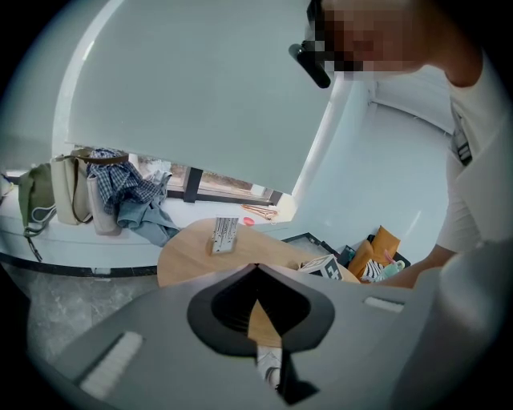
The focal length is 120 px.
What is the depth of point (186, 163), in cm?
59.3
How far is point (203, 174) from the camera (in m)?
0.90
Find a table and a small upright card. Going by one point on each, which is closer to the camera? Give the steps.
Table: at (188, 251), depth ≈ 34.7 cm
Small upright card: at (225, 234), depth ≈ 40.2 cm
Compare the depths: 34.7 < 40.2
Answer: table
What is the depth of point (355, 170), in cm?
153.3
